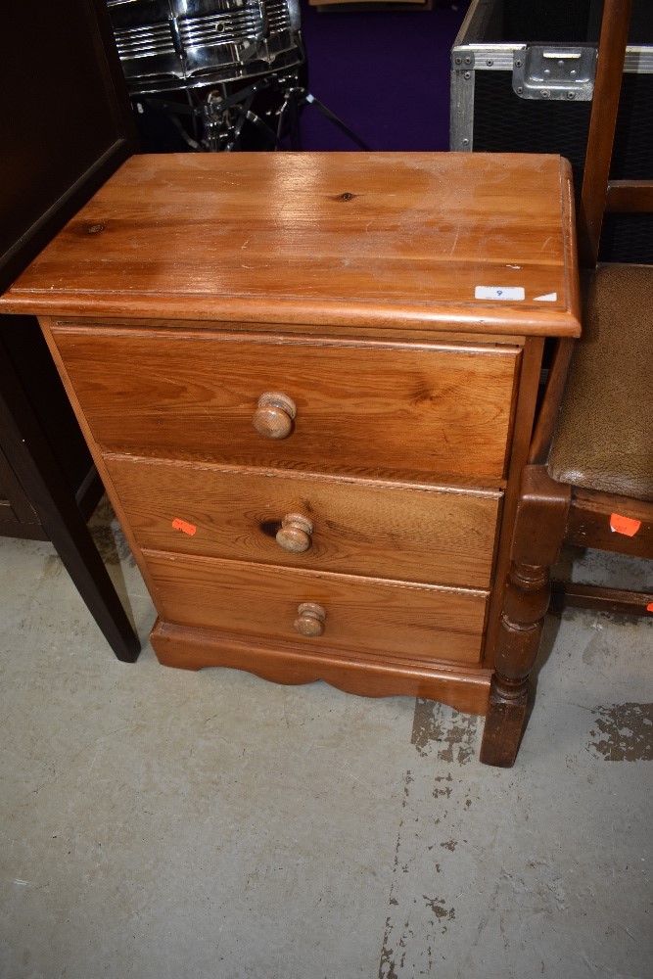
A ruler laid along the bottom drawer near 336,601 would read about 15 in.
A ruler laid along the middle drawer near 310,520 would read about 16 in.
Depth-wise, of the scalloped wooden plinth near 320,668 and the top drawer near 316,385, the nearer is the top drawer.
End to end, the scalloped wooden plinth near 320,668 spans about 16 in.
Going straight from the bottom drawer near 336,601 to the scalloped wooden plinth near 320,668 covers 5 in.
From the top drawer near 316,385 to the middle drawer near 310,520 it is 7 in.
